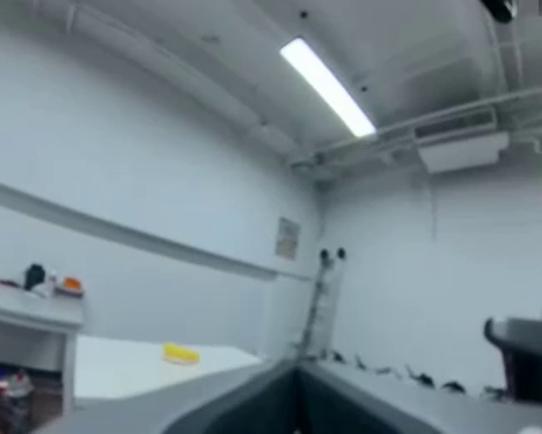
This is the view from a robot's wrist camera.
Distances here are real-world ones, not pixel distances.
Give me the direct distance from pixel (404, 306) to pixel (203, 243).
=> ~247.1 centimeters
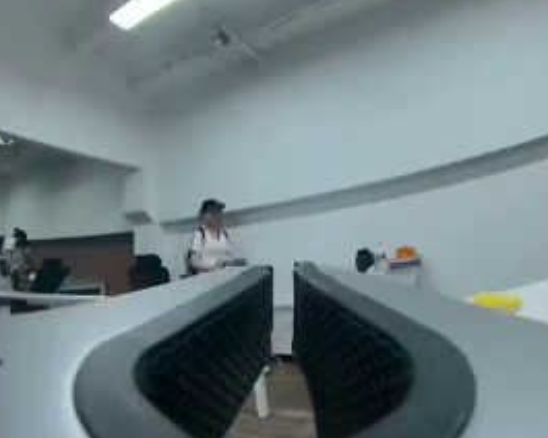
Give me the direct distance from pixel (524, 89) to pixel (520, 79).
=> ~8.9 centimeters
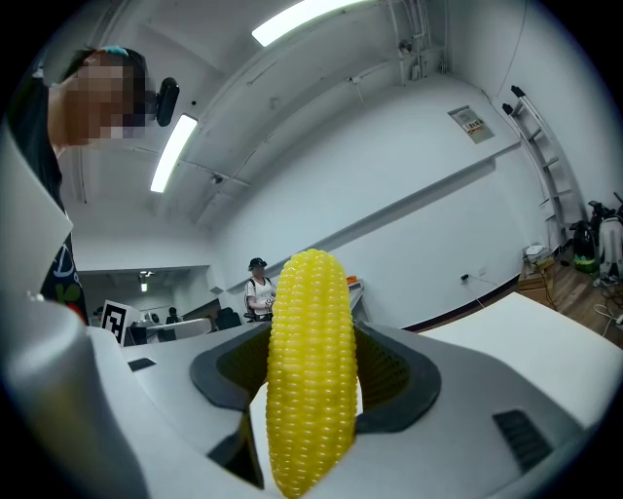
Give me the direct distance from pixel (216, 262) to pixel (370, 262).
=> ~307.3 centimeters
